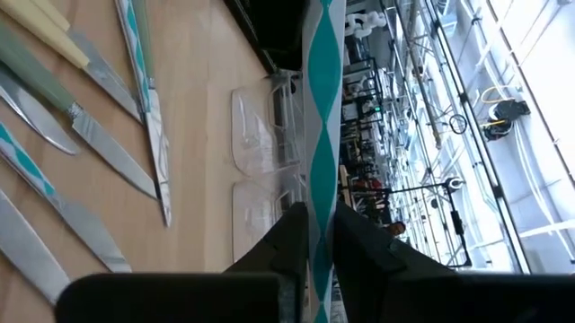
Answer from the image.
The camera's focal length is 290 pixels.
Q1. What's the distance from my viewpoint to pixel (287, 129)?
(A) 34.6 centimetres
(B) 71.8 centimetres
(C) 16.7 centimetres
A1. (B)

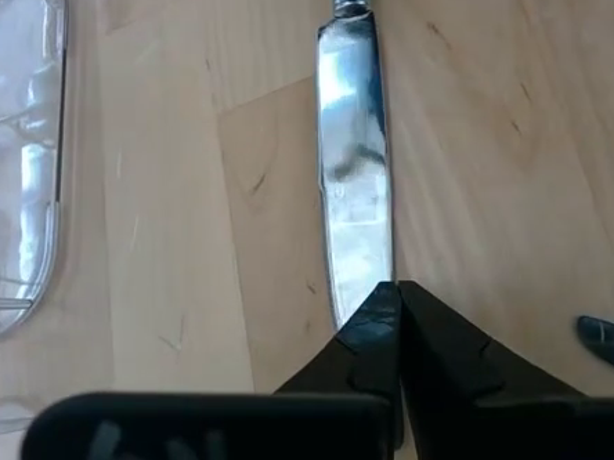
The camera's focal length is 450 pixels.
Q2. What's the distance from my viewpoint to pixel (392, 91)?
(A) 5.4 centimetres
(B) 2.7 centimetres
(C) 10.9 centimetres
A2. (C)

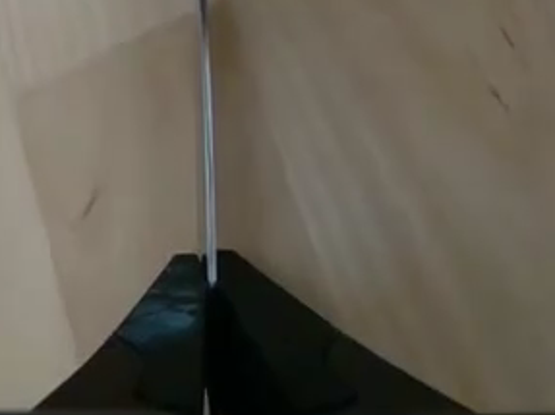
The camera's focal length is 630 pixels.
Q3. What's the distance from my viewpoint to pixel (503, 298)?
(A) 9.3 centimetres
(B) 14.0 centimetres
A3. (A)

